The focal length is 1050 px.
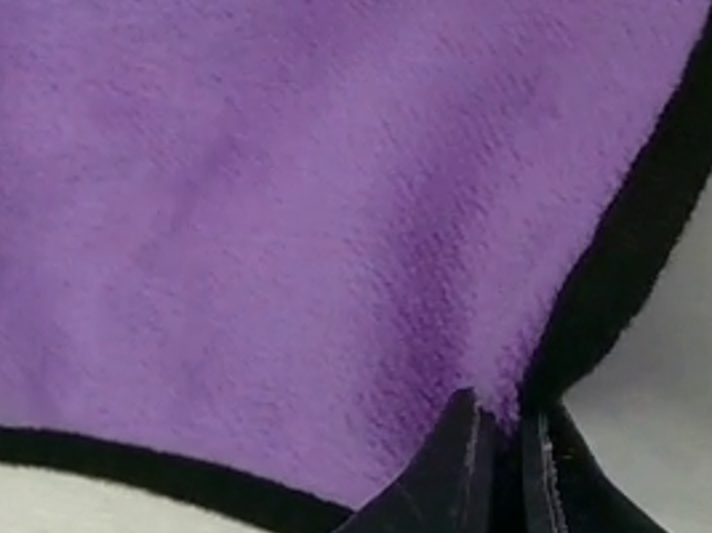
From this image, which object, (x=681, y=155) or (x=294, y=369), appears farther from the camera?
(x=294, y=369)

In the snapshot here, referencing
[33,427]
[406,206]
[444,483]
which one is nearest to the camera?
[444,483]

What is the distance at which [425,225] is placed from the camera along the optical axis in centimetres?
17.4

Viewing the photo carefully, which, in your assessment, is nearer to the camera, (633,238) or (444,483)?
(444,483)

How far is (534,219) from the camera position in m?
0.166

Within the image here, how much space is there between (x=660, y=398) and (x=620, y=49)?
63mm

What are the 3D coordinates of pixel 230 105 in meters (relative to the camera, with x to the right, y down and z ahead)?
(-0.021, -0.028, 0.186)

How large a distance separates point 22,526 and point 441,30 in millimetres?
151

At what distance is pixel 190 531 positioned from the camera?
0.750 ft

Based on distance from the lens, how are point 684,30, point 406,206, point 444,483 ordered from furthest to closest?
1. point 406,206
2. point 684,30
3. point 444,483

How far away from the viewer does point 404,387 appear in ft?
0.591

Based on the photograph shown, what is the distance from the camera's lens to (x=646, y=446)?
0.185 metres

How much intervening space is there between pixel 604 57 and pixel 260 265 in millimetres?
71

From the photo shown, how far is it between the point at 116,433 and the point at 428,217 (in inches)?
3.31

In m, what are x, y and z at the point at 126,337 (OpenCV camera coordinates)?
(-0.043, 0.014, 0.208)

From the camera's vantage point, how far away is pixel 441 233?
173 millimetres

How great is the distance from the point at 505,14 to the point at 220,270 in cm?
6.9

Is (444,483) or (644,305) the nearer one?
(444,483)

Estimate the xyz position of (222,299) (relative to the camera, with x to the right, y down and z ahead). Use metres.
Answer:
(-0.023, 0.006, 0.195)

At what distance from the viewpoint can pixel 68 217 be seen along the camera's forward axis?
0.673 feet

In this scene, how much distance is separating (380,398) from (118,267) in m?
0.057

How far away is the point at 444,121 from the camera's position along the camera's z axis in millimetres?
169

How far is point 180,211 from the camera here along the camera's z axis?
0.195 metres
